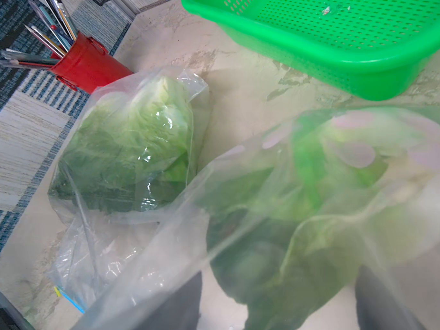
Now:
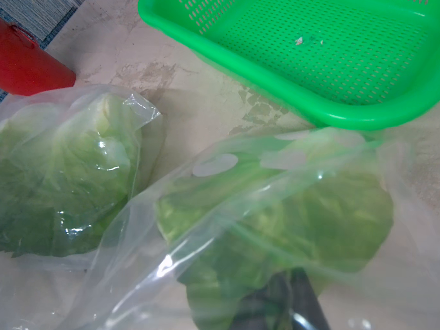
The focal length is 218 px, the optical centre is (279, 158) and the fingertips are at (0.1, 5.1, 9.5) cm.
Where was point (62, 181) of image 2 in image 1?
[139, 139]
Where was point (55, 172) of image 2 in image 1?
[133, 132]
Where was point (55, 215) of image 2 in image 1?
[136, 164]
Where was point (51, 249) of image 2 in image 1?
[135, 192]
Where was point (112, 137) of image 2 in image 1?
[171, 105]
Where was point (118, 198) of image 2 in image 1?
[180, 152]
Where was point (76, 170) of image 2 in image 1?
[148, 131]
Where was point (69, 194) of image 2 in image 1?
[145, 148]
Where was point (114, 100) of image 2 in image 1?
[170, 77]
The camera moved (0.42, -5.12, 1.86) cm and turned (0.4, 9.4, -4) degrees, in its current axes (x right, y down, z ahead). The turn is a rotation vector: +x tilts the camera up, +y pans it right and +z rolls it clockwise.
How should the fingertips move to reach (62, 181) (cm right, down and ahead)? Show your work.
Same point in image 1: (139, 139)
Lens distortion: small
Corrected for the turn = (139, 139) rotated by (-0.4, -9.4, 4) degrees = (84, 126)
Disparity in y = 126 - 181 = -55 px
Pixels from centre = 126 - 158 = -32 px
Depth = (focal length * move down - pixels from centre * move ahead) / disparity = (218 * (-5.12) - (-32) * 1.86) / (-55) = (-1116.16 - (-59.52)) / (-55) = -1056.64 / (-55) = 19.2 cm
Right of the camera ≈ -19.2 cm
Down from the camera ≈ 1.9 cm
Offset = (right, down, depth) - fingertips = (-19.2, 1.9, 19.2) - (0.1, 5.1, 9.5) = (-19.3, -3.2, 9.7) cm
Between the fingers? no
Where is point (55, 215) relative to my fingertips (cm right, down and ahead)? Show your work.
Same point in image 1: (136, 164)
Lens distortion: small
Corrected for the turn = (136, 164) rotated by (-0.4, -9.4, 4) degrees = (78, 154)
Disparity in y = 154 - 215 = -61 px
Pixels from centre = 154 - 158 = -4 px
Depth = (focal length * move down - pixels from centre * move ahead) / disparity = (218 * (-5.12) - (-4) * 1.86) / (-61) = (-1116.16 - (-7.44)) / (-61) = -1108.72 / (-61) = 18.2 cm
Right of the camera ≈ -18.8 cm
Down from the camera ≈ 4.4 cm
Offset = (right, down, depth) - fingertips = (-18.8, 4.4, 18.2) - (0.1, 5.1, 9.5) = (-18.9, -0.7, 8.7) cm
Between the fingers? no
